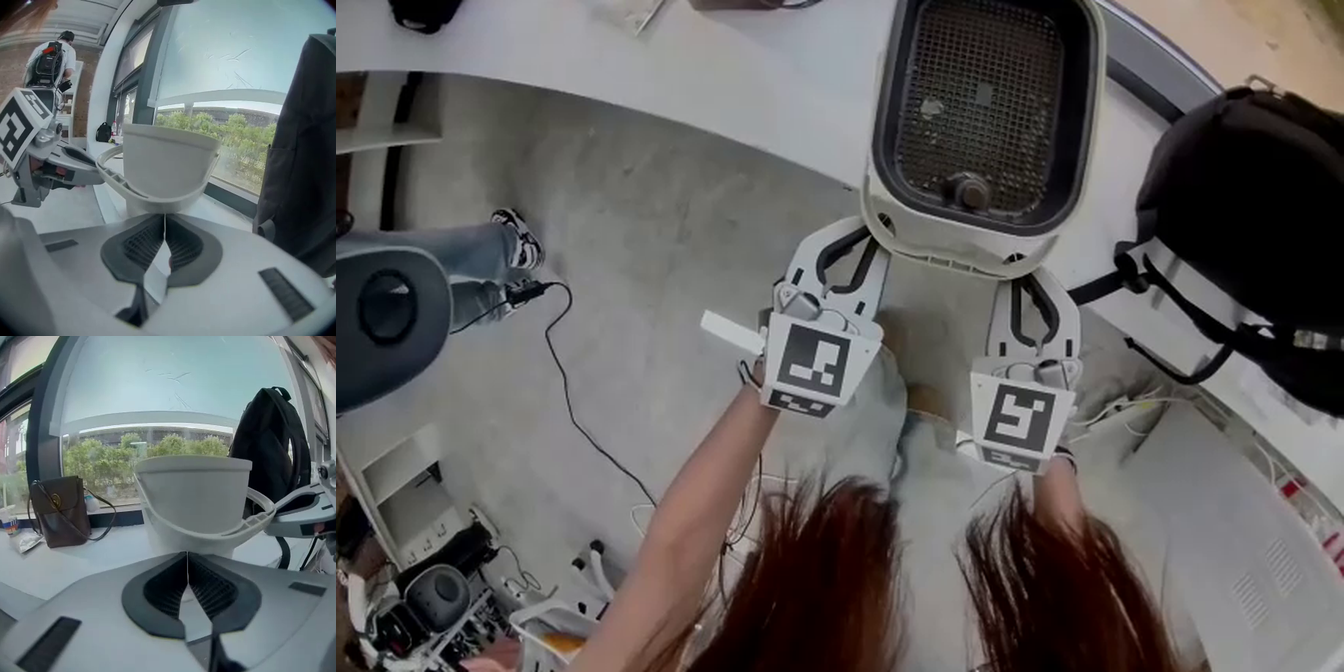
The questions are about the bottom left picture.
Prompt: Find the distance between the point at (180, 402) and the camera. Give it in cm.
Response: Around 34.6 cm

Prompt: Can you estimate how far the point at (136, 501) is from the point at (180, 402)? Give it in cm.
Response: Around 42.7 cm

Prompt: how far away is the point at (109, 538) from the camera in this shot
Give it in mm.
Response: Around 311 mm

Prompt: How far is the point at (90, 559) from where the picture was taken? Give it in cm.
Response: Around 23.4 cm

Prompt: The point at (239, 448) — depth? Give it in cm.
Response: Around 27.4 cm

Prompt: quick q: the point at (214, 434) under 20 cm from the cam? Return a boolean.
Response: False

